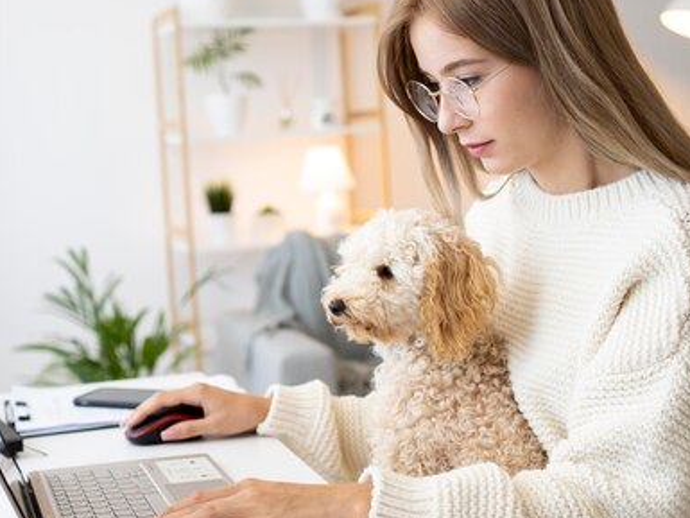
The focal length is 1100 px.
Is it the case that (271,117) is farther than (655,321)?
Yes

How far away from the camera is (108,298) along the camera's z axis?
3.79 m

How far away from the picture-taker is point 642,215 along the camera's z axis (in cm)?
122

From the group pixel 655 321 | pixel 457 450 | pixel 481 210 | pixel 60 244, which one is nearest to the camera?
pixel 655 321

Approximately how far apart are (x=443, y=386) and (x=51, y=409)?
614 millimetres

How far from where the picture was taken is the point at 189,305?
401 cm

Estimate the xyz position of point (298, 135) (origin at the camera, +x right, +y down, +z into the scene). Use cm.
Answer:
(-17, -44, 389)

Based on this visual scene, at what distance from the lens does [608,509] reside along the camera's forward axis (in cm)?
108

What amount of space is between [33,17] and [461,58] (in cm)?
280

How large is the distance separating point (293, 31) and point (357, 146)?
512 millimetres

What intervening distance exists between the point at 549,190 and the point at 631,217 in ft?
0.54

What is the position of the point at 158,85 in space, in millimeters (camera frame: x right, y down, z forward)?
(-657, -613, 3864)

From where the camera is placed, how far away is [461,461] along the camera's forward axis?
134 cm

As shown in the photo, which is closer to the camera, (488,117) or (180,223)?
(488,117)

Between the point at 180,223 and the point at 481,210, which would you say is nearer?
the point at 481,210

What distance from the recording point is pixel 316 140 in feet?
13.8

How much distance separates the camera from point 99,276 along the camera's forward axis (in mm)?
3882

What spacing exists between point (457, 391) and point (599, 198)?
0.29 metres

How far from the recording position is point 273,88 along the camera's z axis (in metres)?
4.11

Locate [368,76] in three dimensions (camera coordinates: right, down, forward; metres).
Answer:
(0.09, -0.70, 4.23)

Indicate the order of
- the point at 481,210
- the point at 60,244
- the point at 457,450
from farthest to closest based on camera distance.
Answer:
the point at 60,244, the point at 481,210, the point at 457,450

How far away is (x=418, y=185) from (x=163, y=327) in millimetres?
1171

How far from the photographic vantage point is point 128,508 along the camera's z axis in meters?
1.15
